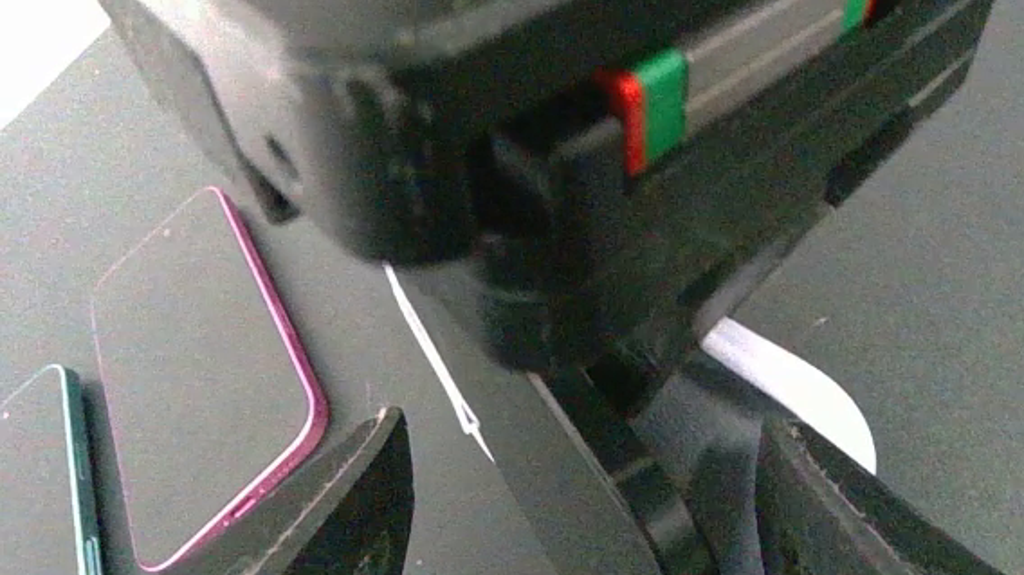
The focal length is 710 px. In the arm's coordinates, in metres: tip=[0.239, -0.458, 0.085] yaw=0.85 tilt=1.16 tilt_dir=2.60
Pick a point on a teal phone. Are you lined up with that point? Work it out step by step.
Teal phone: at (36, 500)
Where the gripper would land if lowered vertically: (583, 458)
Offset right in the picture ≈ -0.230 m
Offset up in the picture ≈ 0.036 m (measured in the arm's xy plane; from this camera angle, the point appears below the landing spot)
Picture right, in the arm's axes = (cos(yaw), sin(yaw)) = (cos(0.85), sin(0.85)) = (0.660, 0.751)
Picture up, in the arm's axes = (-sin(yaw), cos(yaw)) = (-0.751, 0.660)
Move = offset right × picture right + offset up × picture up = -0.230 × (0.660, 0.751) + 0.036 × (-0.751, 0.660) = (-0.179, -0.149) m
New position = tip + move = (0.239, -0.458) + (-0.179, -0.149) = (0.060, -0.607) m
Length of the move = √((-0.179)² + (-0.149)²) = 0.233 m
Lined up (within 0.02 m)? 0.233 ≥ 0.02, so no
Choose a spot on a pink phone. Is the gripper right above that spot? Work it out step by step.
Pink phone: at (201, 392)
Where the gripper would land if lowered vertically: (583, 458)
Offset right in the picture ≈ -0.168 m
Offset up in the picture ≈ 0.065 m
Picture right, in the arm's axes = (cos(yaw), sin(yaw)) = (cos(0.85), sin(0.85)) = (0.660, 0.751)
Picture up, in the arm's axes = (-sin(yaw), cos(yaw)) = (-0.751, 0.660)
Move = offset right × picture right + offset up × picture up = -0.168 × (0.660, 0.751) + 0.065 × (-0.751, 0.660) = (-0.160, -0.083) m
New position = tip + move = (0.239, -0.458) + (-0.160, -0.083) = (0.079, -0.541) m
Length of the move = √((-0.160)² + (-0.083)²) = 0.180 m
Lined up (within 0.02 m)? 0.180 ≥ 0.02, so no
